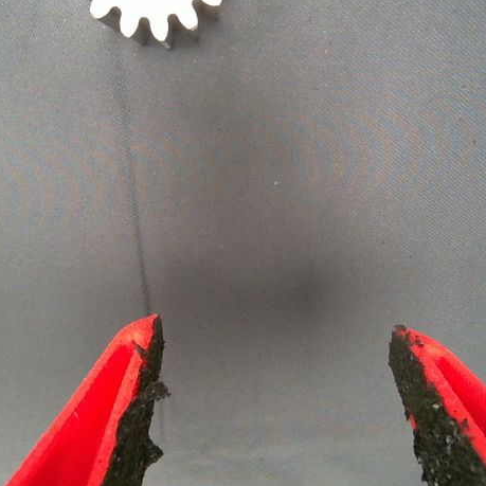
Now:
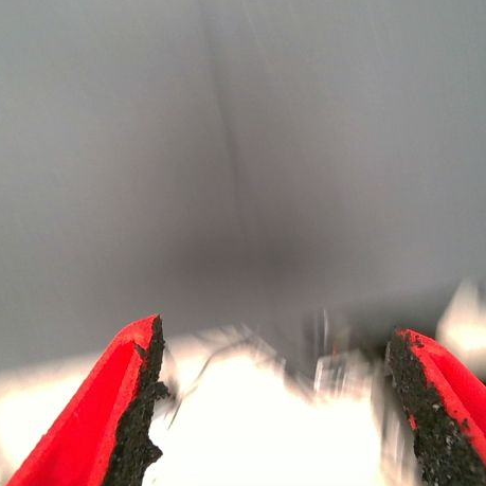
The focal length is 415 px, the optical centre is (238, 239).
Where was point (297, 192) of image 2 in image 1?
[217, 413]
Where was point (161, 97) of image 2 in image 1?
[87, 323]
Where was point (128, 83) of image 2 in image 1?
[55, 307]
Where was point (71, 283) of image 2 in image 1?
out of view
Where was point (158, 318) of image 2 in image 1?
on the gripper
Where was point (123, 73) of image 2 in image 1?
[50, 299]
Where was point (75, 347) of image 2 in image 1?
out of view
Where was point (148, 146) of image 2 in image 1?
[70, 361]
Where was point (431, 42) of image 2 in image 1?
[359, 302]
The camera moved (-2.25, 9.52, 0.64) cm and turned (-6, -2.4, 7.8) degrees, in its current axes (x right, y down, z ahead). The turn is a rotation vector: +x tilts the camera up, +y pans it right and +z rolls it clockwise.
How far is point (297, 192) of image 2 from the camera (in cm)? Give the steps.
Match in image 1: (217, 413)
Lens distortion: small
With the camera's turn undone = (217, 413) rotated by (6, 2.4, -7.8) degrees = (255, 364)
Disparity in y = 364 − 192 = 172 px
Pixels from centre = 364 − 239 = 125 px
Depth = (focal length × move down − pixels from centre × move ahead) / disparity = (415 × 9.52 − 125 × 0.64) / 172 = (3950.8 − 80) / 172 = 3870.8 / 172 = 22.5 cm
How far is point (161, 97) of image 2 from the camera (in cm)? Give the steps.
Match in image 1: (87, 323)
Lens distortion: small
With the camera's turn undone = (87, 323) rotated by (6, 2.4, -7.8) degrees = (118, 296)
Disparity in y = 296 − 97 = 199 px
Pixels from centre = 296 − 239 = 57 px
Depth = (focal length × move down − pixels from centre × move ahead) / disparity = (415 × 9.52 − 57 × 0.64) / 199 = (3950.8 − 36.48) / 199 = 3914.32 / 199 = 19.7 cm
